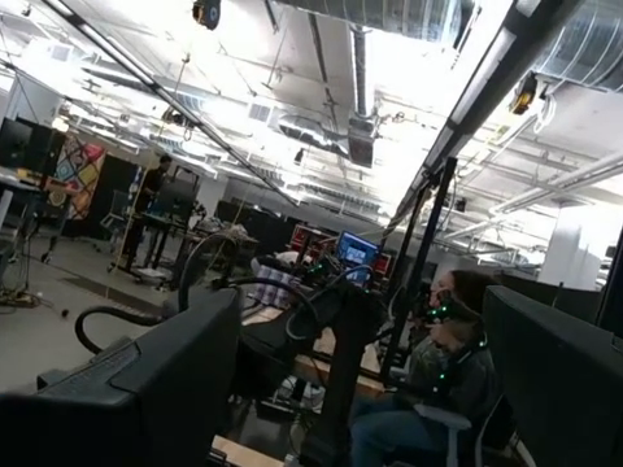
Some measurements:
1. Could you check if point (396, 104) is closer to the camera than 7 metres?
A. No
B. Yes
B. Yes
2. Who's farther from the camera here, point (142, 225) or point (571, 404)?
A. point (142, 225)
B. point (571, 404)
A. point (142, 225)
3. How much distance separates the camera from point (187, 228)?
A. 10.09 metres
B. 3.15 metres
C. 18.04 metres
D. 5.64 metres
D. 5.64 metres
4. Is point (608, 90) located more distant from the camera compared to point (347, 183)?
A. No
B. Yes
A. No
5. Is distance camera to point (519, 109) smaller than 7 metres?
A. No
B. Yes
B. Yes
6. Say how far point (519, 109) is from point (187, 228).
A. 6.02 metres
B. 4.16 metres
B. 4.16 metres
